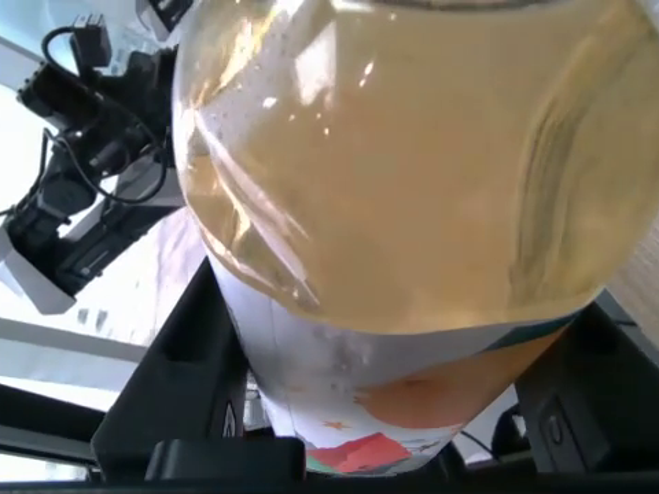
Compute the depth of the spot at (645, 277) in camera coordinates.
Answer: Approximately 14 inches
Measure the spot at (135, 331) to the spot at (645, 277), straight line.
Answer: Approximately 73 inches
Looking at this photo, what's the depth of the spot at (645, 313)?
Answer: Approximately 14 inches
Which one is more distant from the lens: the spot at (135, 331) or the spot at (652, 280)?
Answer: The spot at (135, 331)
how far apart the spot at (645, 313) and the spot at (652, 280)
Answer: Approximately 1 inch
